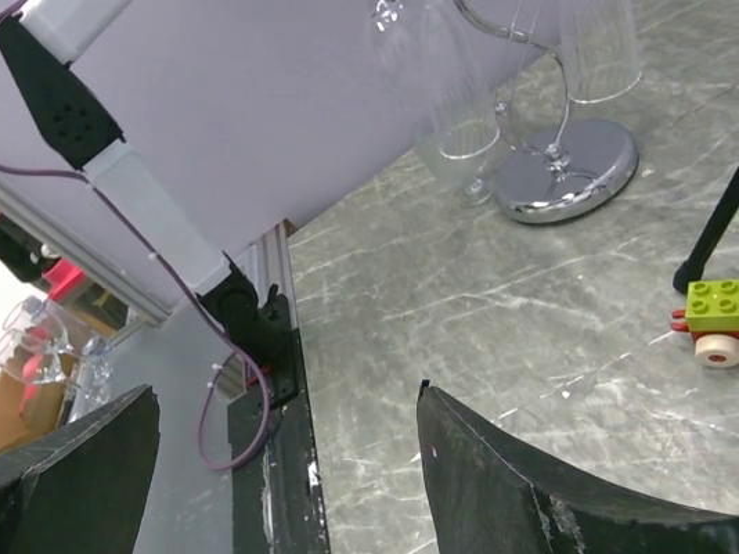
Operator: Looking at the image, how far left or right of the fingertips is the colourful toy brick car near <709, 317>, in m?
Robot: right: 0.289
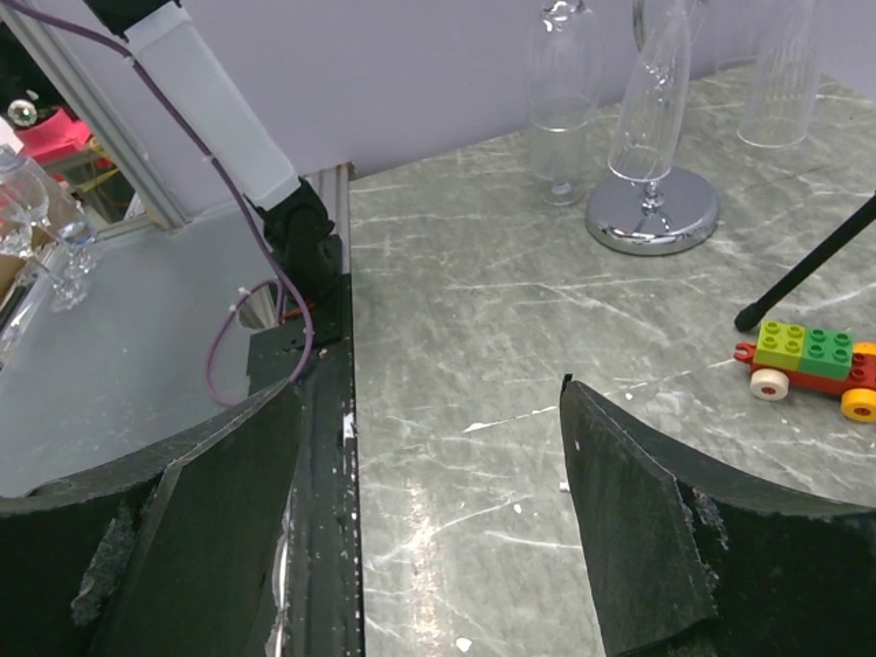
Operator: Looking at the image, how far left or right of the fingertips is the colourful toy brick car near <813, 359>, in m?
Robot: right: 0.286
